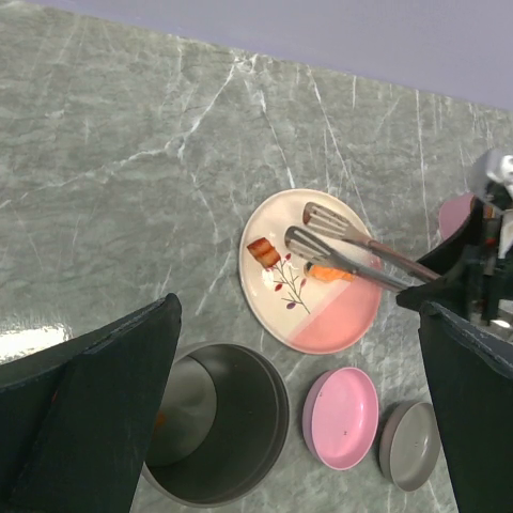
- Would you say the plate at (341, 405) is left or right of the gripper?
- right
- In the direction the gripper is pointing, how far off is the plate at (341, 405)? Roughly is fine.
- 0.10 metres
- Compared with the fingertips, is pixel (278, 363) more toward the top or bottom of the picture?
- bottom
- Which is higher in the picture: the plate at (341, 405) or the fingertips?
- the fingertips
